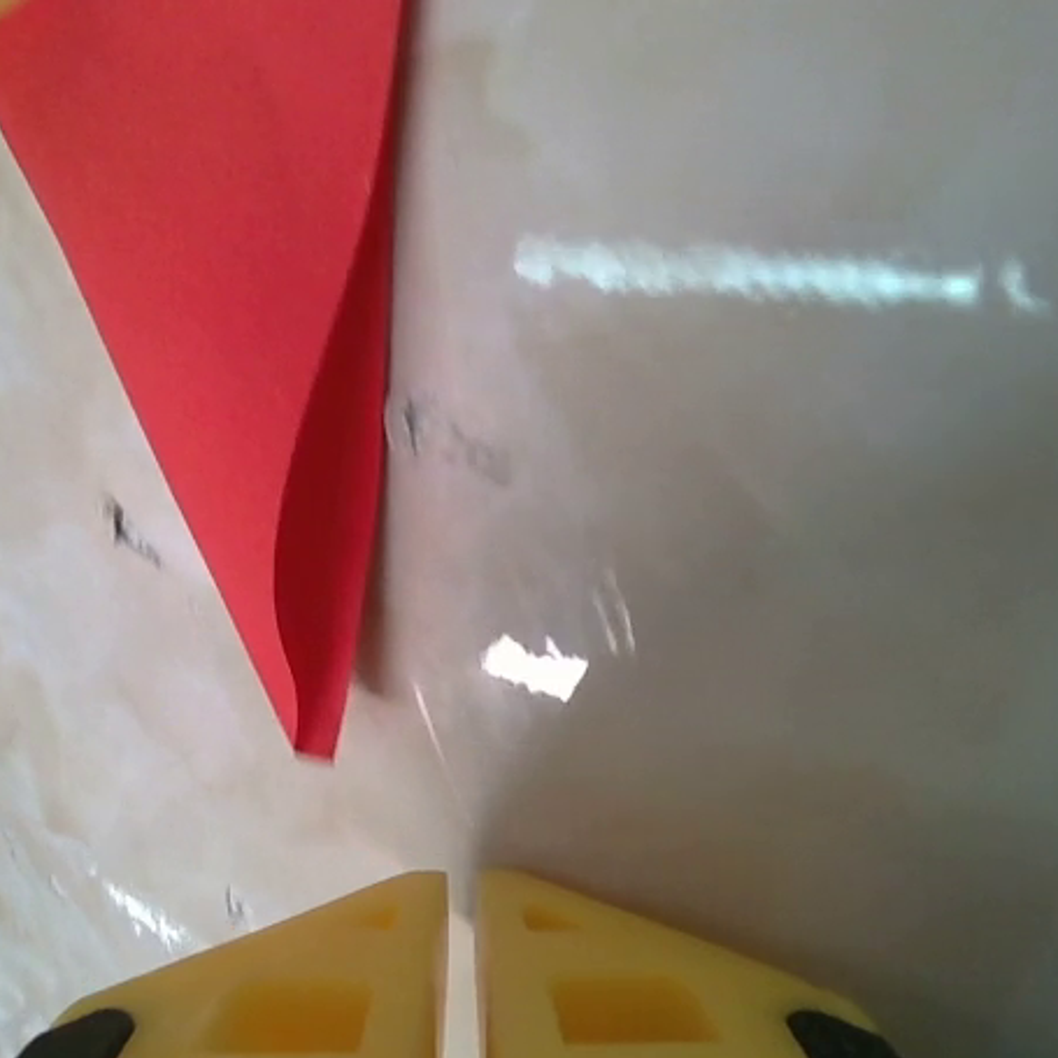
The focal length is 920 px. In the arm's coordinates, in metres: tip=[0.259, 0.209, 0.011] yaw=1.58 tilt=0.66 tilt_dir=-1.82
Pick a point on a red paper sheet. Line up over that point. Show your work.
Red paper sheet: at (203, 145)
Going straight down, the gripper lands at: (469, 910)
Gap right in the image ~ -0.025 m
Gap up in the image ~ 0.074 m
Image right, in the arm's axes = (cos(yaw), sin(yaw)) = (cos(1.58), sin(1.58)) = (-0.009, 1.000)
Image up, in the arm's axes = (-sin(yaw), cos(yaw)) = (-1.000, -0.009)
Move = gap right * image right + gap up * image up = -0.025 * (-0.009, 1.000) + 0.074 * (-1.000, -0.009) = (-0.074, -0.026) m
New position = tip + move = (0.259, 0.209) + (-0.074, -0.026) = (0.185, 0.183) m
Distance to move = sqrt((-0.074)**2 + (-0.026)**2) = 0.078 m
Lined up before the move (within 0.02 m)? 0.078 >= 0.02, so no
